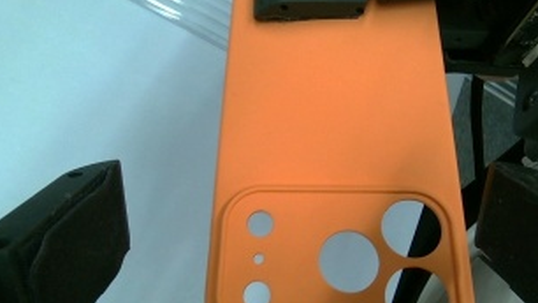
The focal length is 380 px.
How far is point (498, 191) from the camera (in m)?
0.087
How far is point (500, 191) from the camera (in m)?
0.087
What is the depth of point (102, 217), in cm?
8.5
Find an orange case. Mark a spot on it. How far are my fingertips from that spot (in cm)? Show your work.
Where the fingertips would meet: at (311, 183), depth ≈ 11.2 cm
Orange case: at (336, 148), depth ≈ 11.8 cm
Ahead = object depth - fingertip depth = 11.8 - 11.2 = 0.6 cm
Right of the fingertips ≈ 0.8 cm
Down from the fingertips ≈ -1.0 cm
Distance = √(ahead² + right² + down²) = √(0.6² + 0.8² + (-1.0)²) = 1.4 cm
